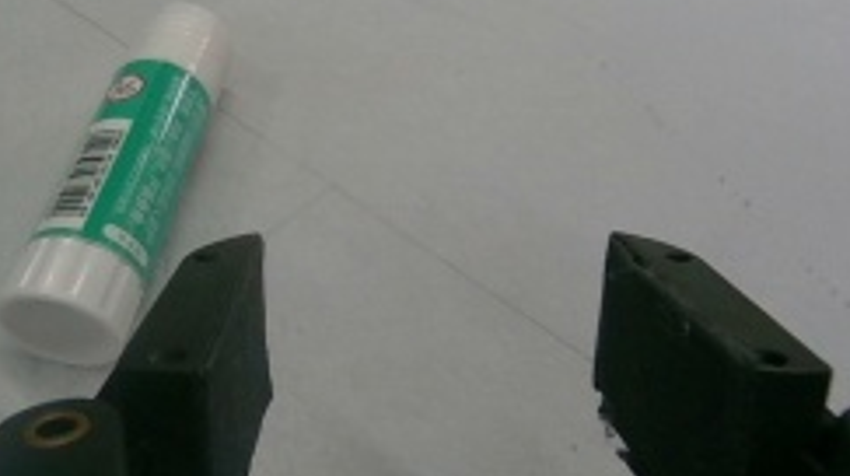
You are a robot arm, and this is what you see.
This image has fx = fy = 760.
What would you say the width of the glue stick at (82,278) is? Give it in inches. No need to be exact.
Around 1 inch.

